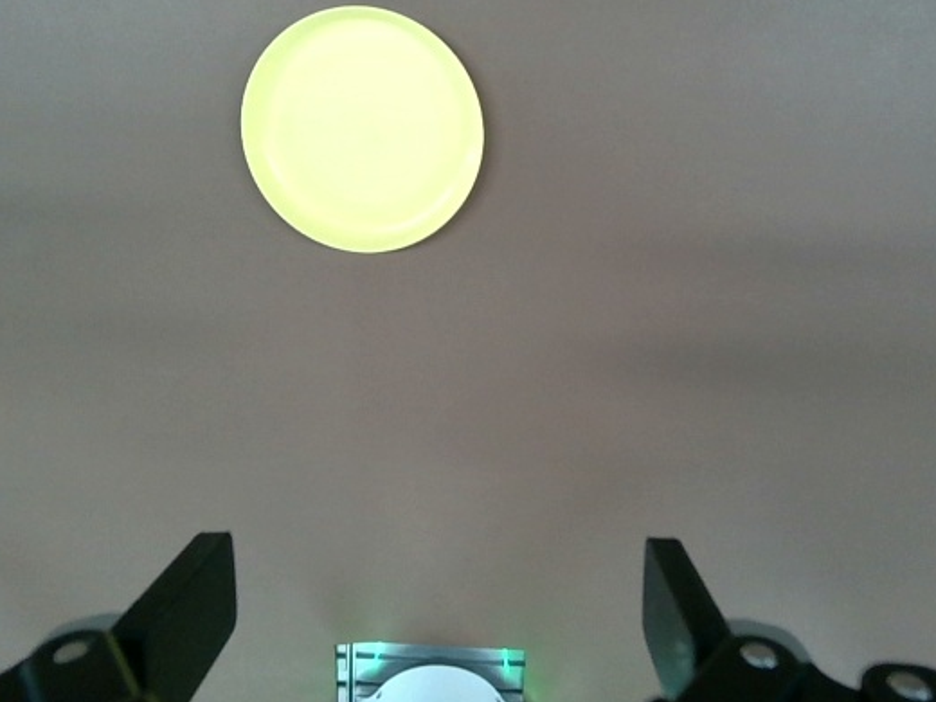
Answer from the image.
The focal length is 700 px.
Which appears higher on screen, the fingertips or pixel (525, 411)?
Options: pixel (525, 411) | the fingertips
pixel (525, 411)

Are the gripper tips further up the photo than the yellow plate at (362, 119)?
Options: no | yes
no

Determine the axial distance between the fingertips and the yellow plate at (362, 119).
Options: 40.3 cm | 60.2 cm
40.3 cm

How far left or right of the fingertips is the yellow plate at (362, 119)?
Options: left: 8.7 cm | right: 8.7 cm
left: 8.7 cm

